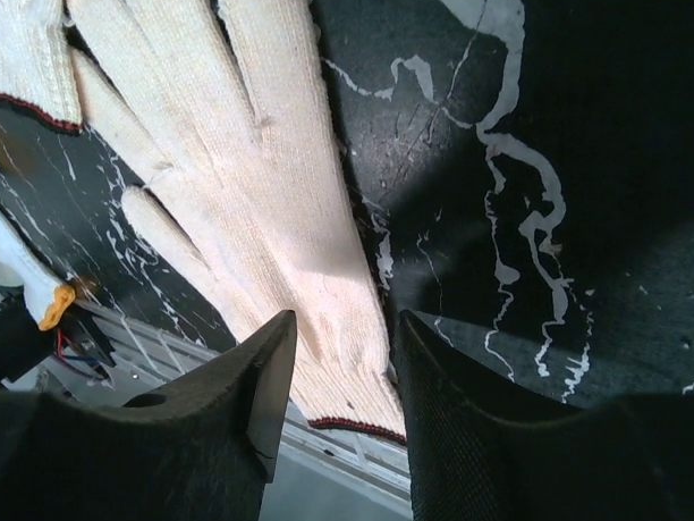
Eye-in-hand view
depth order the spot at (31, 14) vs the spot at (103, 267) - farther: the spot at (103, 267)
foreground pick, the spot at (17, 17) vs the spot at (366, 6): the spot at (366, 6)
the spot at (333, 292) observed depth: 16.6cm
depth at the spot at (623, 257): 10.3cm
